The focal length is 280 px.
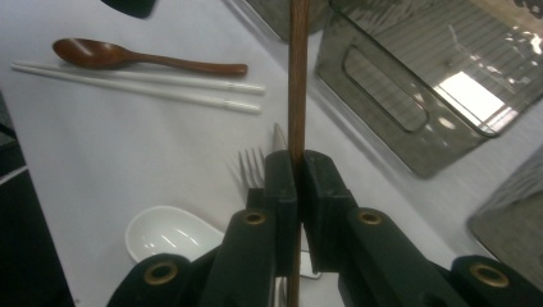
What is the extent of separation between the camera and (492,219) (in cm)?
19.5

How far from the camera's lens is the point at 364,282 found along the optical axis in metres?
0.058

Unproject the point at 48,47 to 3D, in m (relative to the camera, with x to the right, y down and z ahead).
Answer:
(-0.228, -0.108, 0.282)

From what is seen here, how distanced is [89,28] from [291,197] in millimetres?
334

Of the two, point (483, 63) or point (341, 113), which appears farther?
point (483, 63)

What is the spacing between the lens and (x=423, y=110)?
0.636 feet

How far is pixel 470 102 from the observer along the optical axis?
272 millimetres

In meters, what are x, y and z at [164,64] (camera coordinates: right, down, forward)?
(-0.105, -0.088, 0.272)

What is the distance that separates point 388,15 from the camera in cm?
29.3

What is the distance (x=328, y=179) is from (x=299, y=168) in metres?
0.013

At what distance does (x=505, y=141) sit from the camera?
256 millimetres

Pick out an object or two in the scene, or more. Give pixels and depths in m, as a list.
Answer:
- wooden spoon (96, 54): 0.262 m
- brown wooden chopstick (297, 77): 0.080 m

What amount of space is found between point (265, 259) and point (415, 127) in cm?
19.2

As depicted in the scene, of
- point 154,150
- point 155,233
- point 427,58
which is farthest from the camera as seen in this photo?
point 427,58

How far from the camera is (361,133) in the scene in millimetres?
252

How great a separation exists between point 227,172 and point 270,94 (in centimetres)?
9.0

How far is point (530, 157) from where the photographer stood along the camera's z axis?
0.248 meters

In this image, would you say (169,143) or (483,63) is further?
(483,63)
